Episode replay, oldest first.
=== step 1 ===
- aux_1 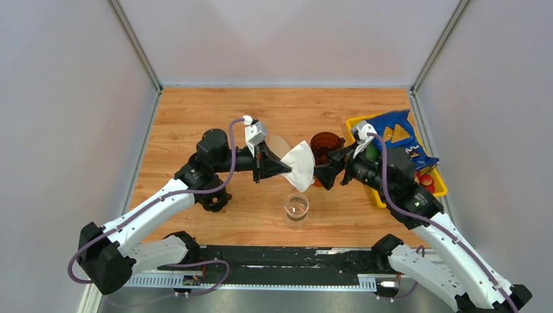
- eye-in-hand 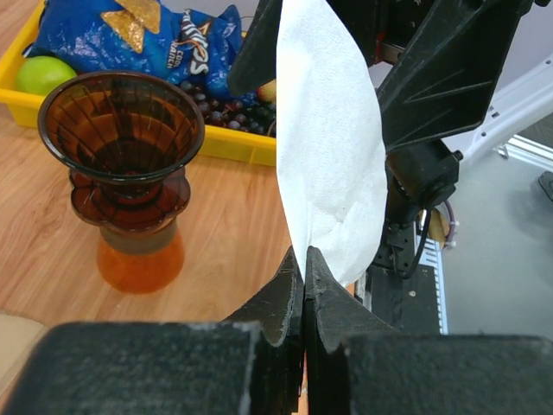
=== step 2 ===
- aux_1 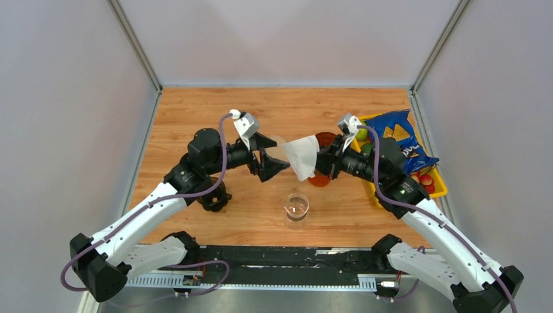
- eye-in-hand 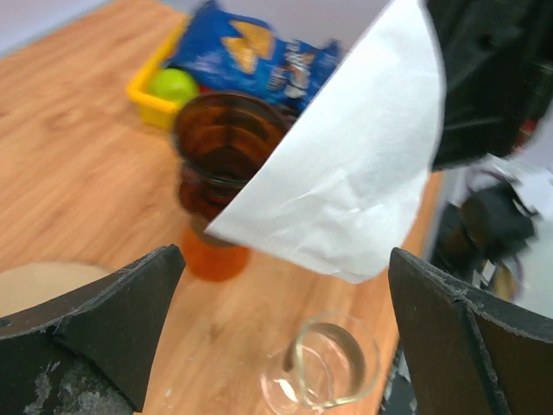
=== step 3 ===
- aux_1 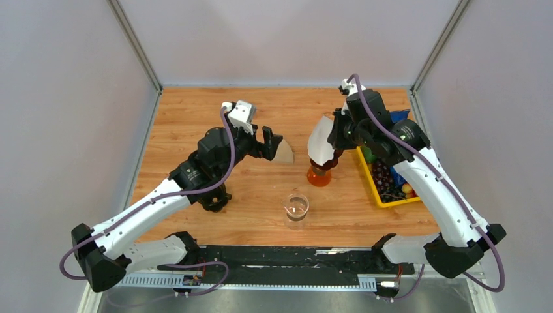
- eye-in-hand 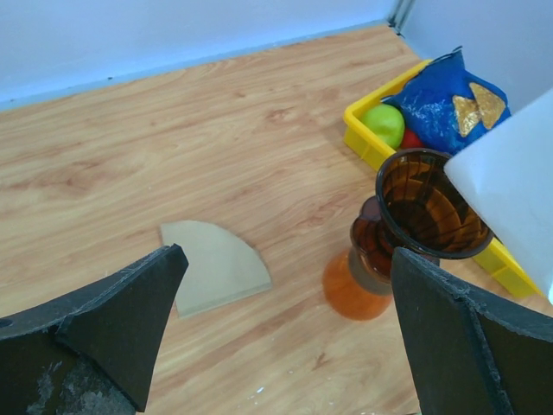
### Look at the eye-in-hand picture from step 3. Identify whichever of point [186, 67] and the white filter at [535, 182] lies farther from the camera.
Point [186, 67]

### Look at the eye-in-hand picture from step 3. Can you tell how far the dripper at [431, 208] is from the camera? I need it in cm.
35.5 cm

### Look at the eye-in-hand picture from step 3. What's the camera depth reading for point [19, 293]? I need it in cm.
41.2 cm

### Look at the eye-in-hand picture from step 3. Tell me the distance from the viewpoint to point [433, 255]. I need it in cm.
28.2 cm

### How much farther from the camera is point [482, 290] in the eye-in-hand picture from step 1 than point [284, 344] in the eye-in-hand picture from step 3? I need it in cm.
9.1 cm

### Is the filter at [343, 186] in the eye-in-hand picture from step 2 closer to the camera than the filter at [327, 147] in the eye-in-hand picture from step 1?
Nope

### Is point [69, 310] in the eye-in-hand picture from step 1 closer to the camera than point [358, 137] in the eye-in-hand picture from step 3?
Yep

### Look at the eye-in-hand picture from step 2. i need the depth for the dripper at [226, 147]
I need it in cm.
36.8 cm

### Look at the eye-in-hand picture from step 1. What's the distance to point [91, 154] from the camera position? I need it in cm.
29.8 cm

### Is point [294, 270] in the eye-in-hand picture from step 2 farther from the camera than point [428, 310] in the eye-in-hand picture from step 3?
Yep

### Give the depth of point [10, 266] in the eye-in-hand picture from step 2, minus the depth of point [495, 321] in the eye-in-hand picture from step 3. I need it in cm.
33.8 cm

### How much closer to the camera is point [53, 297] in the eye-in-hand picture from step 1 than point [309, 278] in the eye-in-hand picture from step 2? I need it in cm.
10.1 cm

